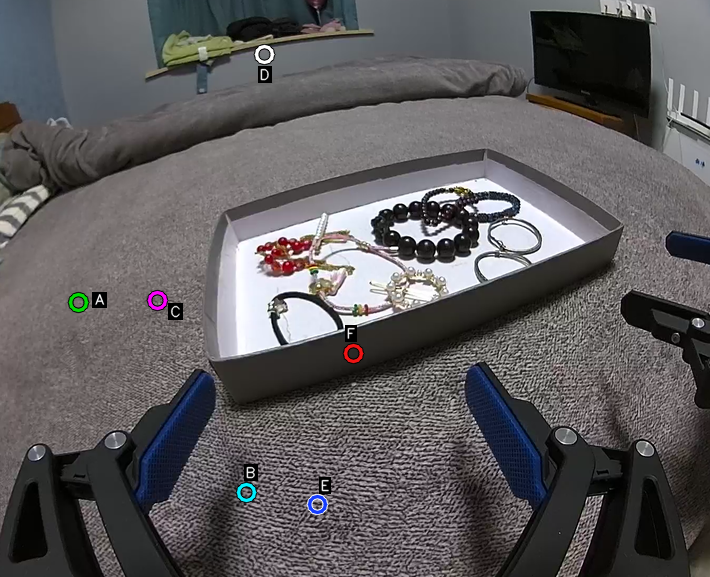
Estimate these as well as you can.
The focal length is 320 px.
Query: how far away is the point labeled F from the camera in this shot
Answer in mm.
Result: 154 mm
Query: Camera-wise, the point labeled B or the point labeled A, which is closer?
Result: the point labeled B
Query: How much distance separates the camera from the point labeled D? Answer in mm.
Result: 1700 mm
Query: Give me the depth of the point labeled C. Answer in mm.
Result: 238 mm
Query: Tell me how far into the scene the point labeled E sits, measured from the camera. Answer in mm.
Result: 116 mm
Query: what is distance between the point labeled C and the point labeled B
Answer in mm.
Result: 186 mm
